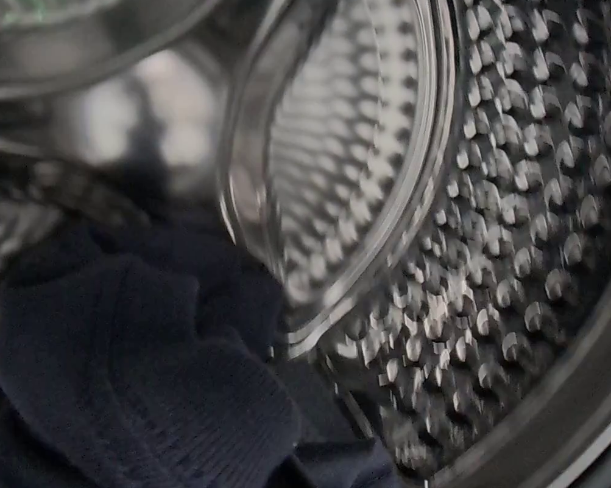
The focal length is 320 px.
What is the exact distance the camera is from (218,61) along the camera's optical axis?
151 millimetres

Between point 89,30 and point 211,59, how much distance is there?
66mm

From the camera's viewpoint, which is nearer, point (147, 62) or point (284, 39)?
point (147, 62)

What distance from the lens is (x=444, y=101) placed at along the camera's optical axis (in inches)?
10.94

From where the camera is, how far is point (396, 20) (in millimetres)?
236

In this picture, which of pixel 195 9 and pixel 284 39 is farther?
pixel 284 39

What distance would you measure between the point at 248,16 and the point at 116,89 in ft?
0.27

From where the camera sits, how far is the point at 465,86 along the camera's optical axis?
0.855 ft

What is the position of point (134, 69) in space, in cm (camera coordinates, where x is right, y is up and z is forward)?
(-8.2, 9.2, 13.2)

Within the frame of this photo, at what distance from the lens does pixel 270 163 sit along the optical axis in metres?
0.20

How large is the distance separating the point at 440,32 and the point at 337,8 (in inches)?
4.57

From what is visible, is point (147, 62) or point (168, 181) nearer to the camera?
point (147, 62)

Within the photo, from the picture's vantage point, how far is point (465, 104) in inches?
10.52

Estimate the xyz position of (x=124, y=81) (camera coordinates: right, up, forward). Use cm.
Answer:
(-8.8, 8.6, 13.3)

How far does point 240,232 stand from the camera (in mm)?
215

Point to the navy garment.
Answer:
(144, 392)

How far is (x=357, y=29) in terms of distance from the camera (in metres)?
0.22

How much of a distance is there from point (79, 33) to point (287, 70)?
0.12 meters

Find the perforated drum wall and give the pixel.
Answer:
(534, 186)
